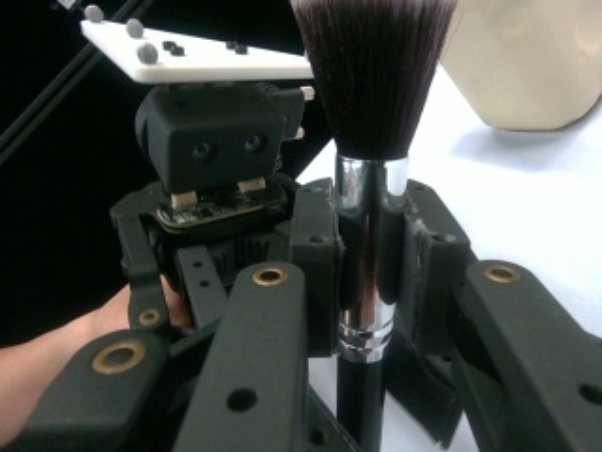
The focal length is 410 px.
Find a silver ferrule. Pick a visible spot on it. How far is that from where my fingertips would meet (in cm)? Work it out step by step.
Where the fingertips would meet: at (364, 249), depth ≈ 11.2 cm
Silver ferrule: at (369, 179), depth ≈ 9.0 cm
Ahead = object depth - fingertip depth = 9.0 - 11.2 = -2.2 cm
Right of the fingertips ≈ -0.1 cm
Down from the fingertips ≈ -1.7 cm
Straight-line distance = √(ahead² + right² + down²) = √((-2.2)² + (-0.1)² + (-1.7)²) = 2.8 cm
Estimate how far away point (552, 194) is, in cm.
22.6
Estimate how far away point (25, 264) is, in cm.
111.4
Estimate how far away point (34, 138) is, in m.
1.042
